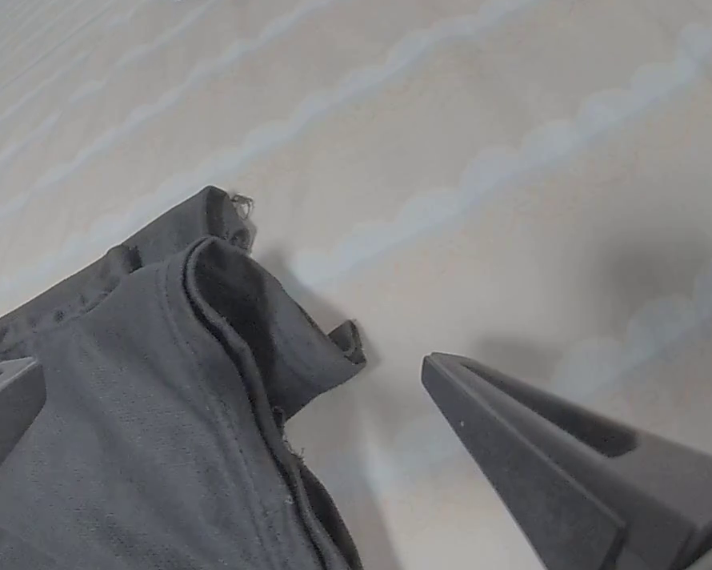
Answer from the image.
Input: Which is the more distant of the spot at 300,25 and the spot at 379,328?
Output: The spot at 300,25
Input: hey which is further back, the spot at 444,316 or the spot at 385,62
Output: The spot at 385,62
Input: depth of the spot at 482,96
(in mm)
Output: 170 millimeters
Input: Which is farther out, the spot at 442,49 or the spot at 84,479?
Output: The spot at 442,49
